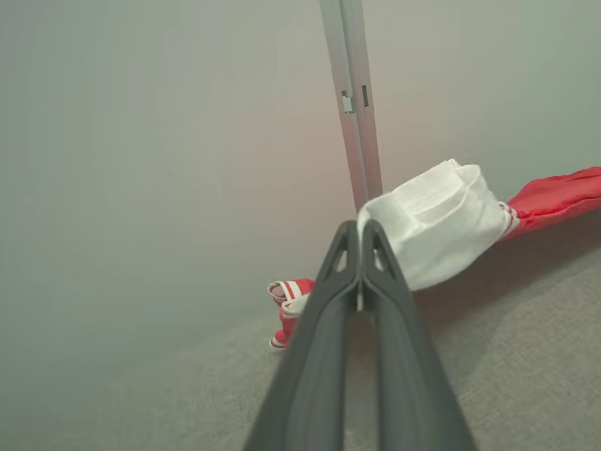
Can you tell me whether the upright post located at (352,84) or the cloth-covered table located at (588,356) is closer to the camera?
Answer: Pretty sure it's the cloth-covered table.
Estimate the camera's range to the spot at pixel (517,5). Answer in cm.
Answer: Roughly 53.7 centimetres.
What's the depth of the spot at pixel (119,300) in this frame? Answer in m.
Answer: Around 0.554 metres.
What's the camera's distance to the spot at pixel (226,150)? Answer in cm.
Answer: Its depth is about 50.5 centimetres.
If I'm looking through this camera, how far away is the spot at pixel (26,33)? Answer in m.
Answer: Approximately 0.394 metres.
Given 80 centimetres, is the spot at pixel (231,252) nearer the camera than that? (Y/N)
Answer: Y
